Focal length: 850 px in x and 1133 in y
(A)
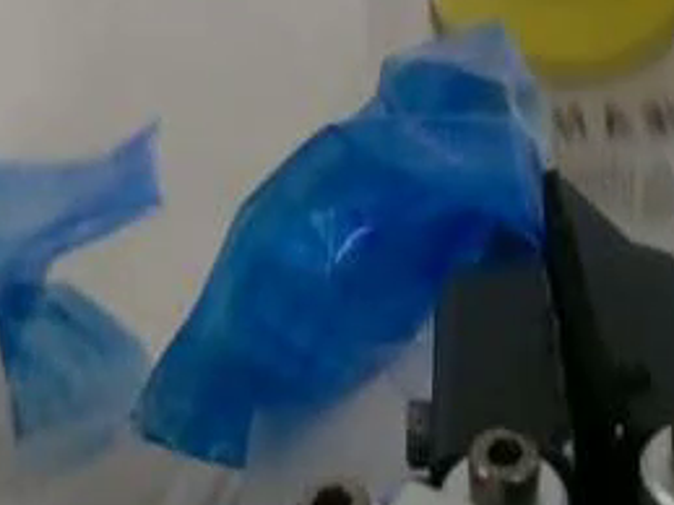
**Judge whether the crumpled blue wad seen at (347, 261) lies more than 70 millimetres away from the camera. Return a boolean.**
true

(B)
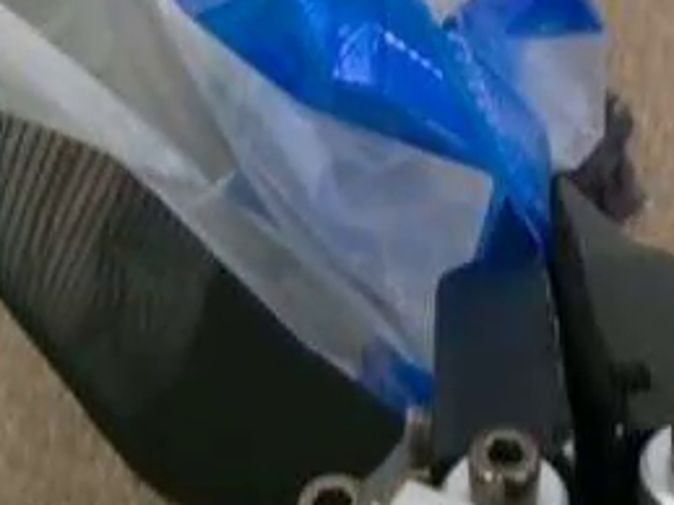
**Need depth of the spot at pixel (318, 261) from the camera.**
about 136 millimetres

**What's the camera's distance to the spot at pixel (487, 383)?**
about 95 millimetres

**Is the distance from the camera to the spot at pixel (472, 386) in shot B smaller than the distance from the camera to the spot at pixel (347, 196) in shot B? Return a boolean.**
true

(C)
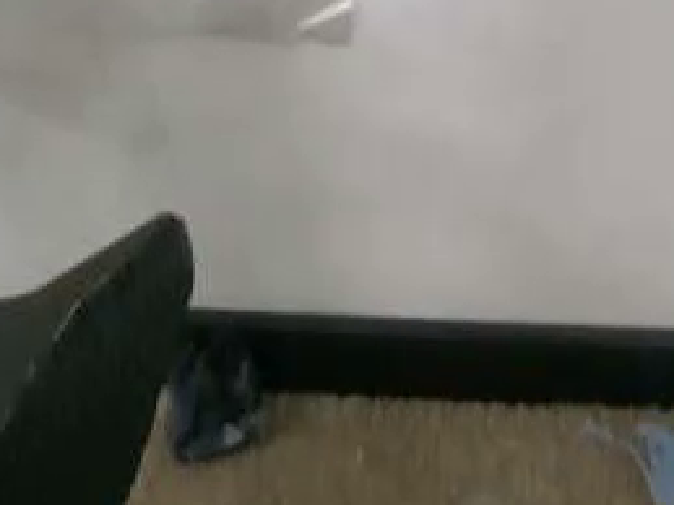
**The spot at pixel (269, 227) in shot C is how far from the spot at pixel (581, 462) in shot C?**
about 226 millimetres

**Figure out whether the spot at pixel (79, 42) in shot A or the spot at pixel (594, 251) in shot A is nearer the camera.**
the spot at pixel (594, 251) in shot A

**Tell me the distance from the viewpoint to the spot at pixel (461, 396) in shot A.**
about 93 millimetres

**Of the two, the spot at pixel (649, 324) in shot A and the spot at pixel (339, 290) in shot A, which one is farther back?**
the spot at pixel (339, 290) in shot A

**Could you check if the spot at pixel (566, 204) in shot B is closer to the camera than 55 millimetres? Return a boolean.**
false

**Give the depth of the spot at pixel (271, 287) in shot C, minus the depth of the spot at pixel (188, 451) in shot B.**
187 millimetres

